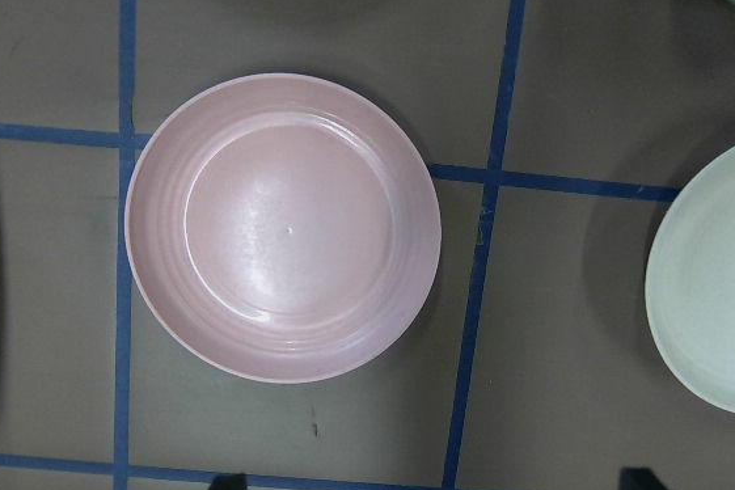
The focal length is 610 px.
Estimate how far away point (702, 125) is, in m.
0.408
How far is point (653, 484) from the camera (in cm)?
13.6
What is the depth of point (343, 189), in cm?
40.9
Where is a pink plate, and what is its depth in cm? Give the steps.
Position in the image: (283, 212)
Endpoints: (126, 227), (439, 227)
Size in pixels = 439 - 126 = 313 px
Physical size ≈ 20.5 cm
Depth = focal length * physical size / size in pixels = 610 * 20.5 / 313 = 40.0 cm
